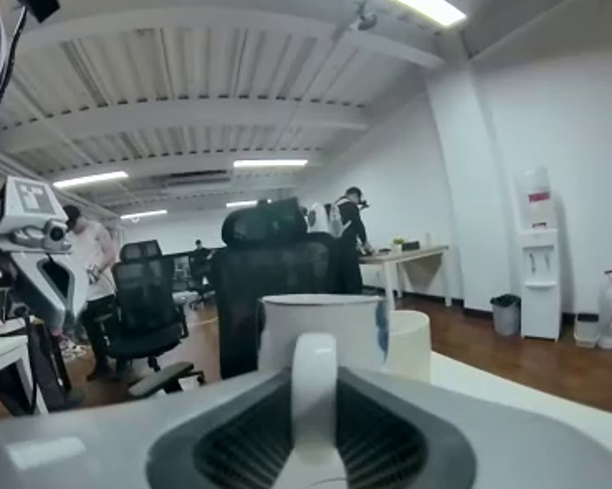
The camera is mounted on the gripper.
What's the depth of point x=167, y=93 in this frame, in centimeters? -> I'd say 243 centimeters.
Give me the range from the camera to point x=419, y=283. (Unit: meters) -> Close to 3.10 meters.
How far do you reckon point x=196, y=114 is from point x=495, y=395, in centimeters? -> The distance is about 336 centimeters.
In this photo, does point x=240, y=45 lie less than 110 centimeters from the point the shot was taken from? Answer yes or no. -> no
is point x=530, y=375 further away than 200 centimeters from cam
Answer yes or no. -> no
